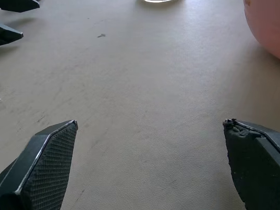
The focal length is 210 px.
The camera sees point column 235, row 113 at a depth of 130 millimeters.
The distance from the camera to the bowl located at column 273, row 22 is 126 millimeters.
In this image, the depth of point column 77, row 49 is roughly 210 millimeters.
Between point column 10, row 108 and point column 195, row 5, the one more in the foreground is point column 10, row 108.
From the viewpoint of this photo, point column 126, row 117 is 140 millimeters away.
